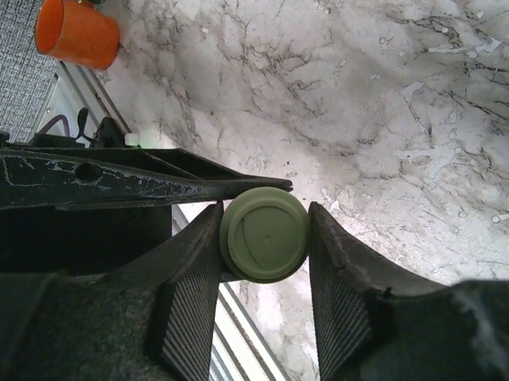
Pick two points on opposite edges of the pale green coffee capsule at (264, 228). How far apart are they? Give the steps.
True size ≈ 3.7 cm
Edge pixels: (264, 186), (264, 282)
Apparent size = 282 - 186 = 96 px
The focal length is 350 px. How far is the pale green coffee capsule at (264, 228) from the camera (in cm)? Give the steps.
Depth = focal length · true size / apparent size = 350 · 3.7 / 96 = 13.5 cm
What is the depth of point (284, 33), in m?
0.347
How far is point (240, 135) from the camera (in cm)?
37.2
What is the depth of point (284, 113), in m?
0.342
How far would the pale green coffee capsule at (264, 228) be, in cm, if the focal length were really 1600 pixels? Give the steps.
Depth = focal length · true size / apparent size = 1600 · 3.7 / 96 = 61.7 cm
